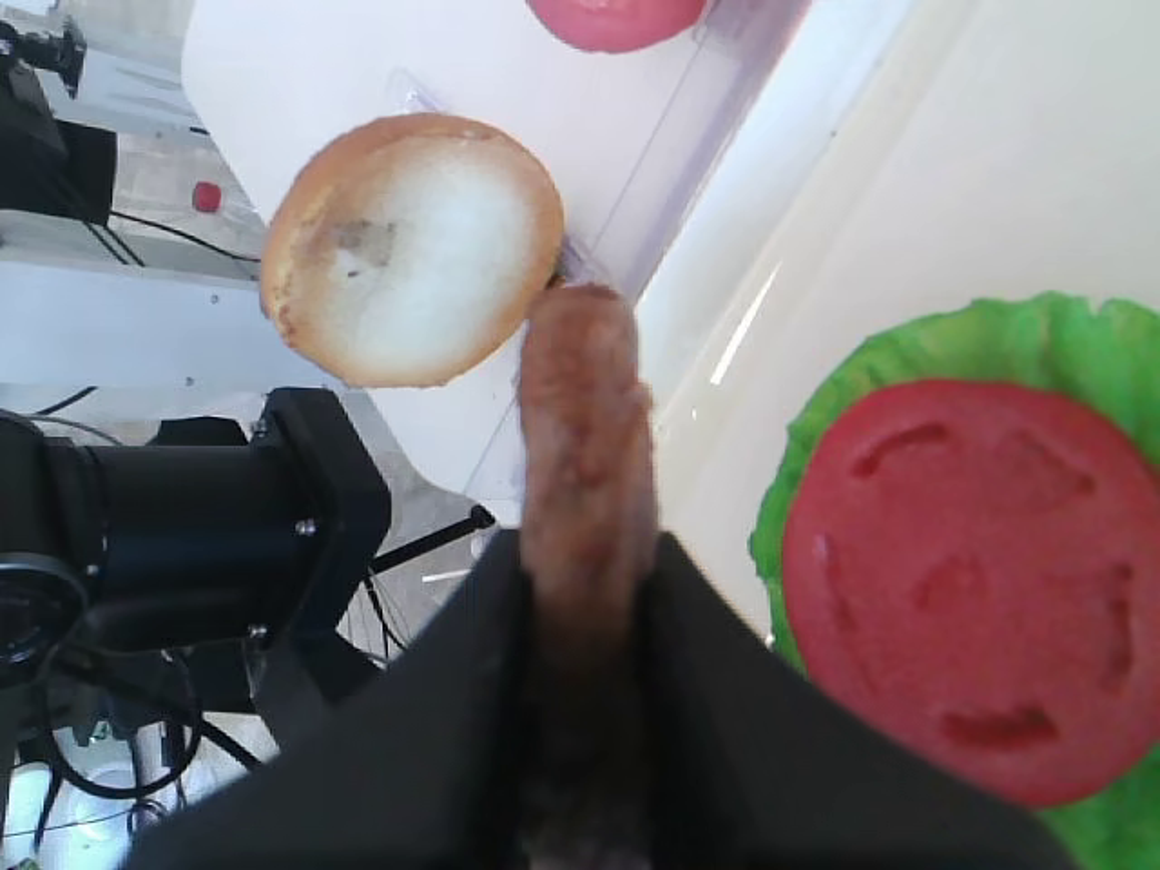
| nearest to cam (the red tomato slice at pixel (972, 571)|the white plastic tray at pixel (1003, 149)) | red tomato slice |
